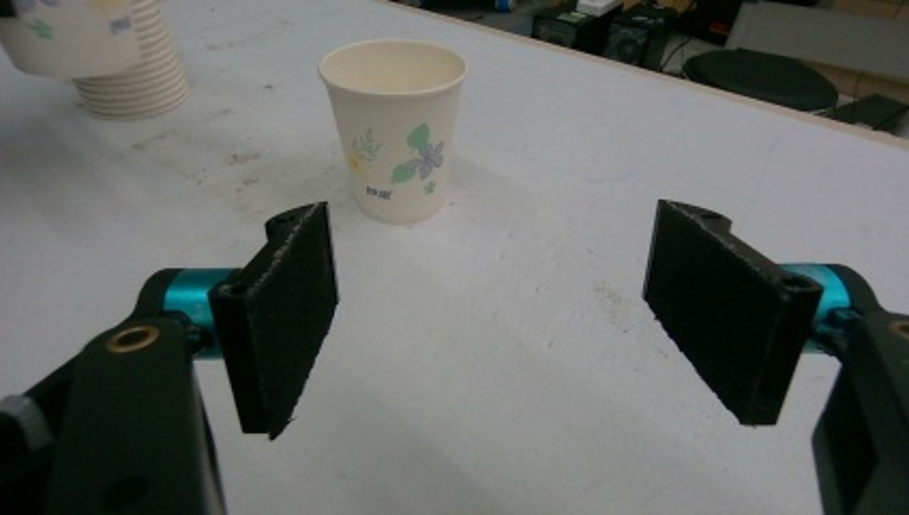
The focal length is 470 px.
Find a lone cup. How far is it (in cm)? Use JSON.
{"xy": [395, 129], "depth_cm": 21.9}
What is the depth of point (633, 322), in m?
0.217
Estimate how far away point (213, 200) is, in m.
0.275
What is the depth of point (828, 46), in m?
1.454
